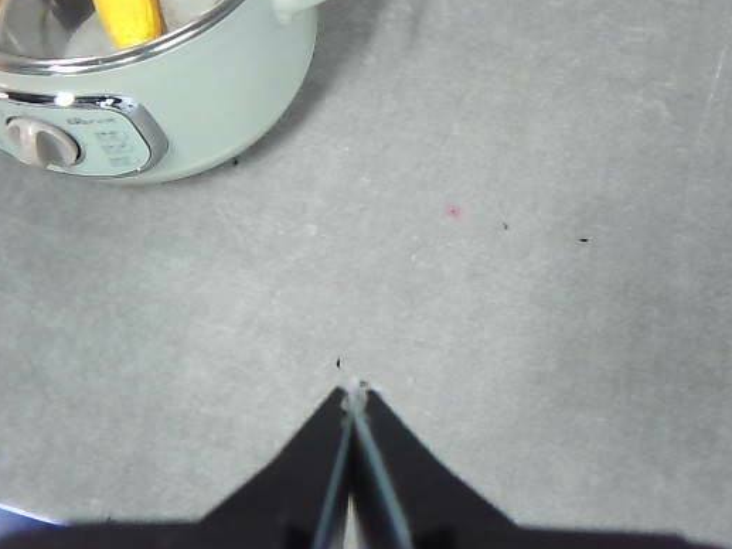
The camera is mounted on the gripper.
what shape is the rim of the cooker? the rim looks round.
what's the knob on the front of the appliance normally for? it's normally turned to pick a setting.
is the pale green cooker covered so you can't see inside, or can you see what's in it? you can see what's in it, there's something yellow inside.
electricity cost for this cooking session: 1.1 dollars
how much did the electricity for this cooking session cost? it cost 1.1 dollars.
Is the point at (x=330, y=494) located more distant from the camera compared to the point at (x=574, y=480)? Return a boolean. false
